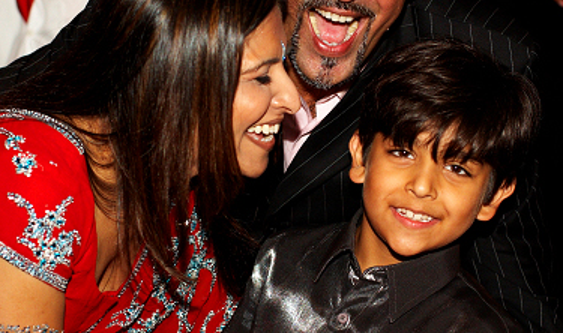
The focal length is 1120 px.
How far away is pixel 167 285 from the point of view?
177 cm

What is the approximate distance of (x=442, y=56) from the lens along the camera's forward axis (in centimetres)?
176

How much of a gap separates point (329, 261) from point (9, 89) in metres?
0.59

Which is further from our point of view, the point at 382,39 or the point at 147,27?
the point at 382,39

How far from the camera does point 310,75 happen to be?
2.02 m

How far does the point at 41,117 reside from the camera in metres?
1.56

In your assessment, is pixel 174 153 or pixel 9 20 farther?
pixel 9 20

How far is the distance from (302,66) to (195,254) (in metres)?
0.42

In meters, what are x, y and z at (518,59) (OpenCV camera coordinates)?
(0.41, -0.19, 1.97)

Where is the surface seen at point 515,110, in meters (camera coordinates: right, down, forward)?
(0.36, -0.09, 1.73)

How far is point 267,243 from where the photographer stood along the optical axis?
1.84 meters

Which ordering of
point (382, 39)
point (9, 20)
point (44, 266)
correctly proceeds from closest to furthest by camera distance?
point (44, 266)
point (382, 39)
point (9, 20)

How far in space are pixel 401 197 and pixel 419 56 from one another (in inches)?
9.7

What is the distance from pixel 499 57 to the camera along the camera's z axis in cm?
198

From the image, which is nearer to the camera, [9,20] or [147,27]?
[147,27]

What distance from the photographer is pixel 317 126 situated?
6.67ft

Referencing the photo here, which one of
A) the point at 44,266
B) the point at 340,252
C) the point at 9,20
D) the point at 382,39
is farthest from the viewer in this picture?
the point at 9,20

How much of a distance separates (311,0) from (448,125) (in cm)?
45

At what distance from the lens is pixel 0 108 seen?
1616mm

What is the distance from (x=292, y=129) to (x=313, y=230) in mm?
392

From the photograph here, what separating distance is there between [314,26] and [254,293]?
0.51 metres

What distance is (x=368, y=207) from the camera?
1708 millimetres

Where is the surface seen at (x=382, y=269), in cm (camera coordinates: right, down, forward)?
(15, 15, 171)
